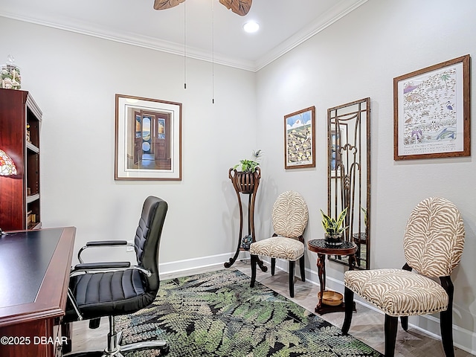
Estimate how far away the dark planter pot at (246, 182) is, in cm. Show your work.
Endpoints: (236, 181), (259, 181)
Physical span: about 30.5 cm
Apparent span = 259 - 236 = 23 px
Focal length: about 280 px
Distance from the camera = focal length * physical span / apparent span = 280 * 30.5 / 23 = 371.3 cm
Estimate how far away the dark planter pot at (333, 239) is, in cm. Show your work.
Endpoints: (324, 240), (343, 240)
Physical span: about 17.7 cm
Apparent span = 343 - 324 = 19 px
Distance from the camera = focal length * physical span / apparent span = 280 * 17.7 / 19 = 260.8 cm
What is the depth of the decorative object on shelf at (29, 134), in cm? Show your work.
Endpoints: (27, 123), (29, 142)
Physical span: about 19.3 cm
Apparent span = sqrt((29 - 27)^2 + (142 - 123)^2) = 19 px
Distance from the camera = focal length * physical span / apparent span = 280 * 19.3 / 19 = 284.4 cm
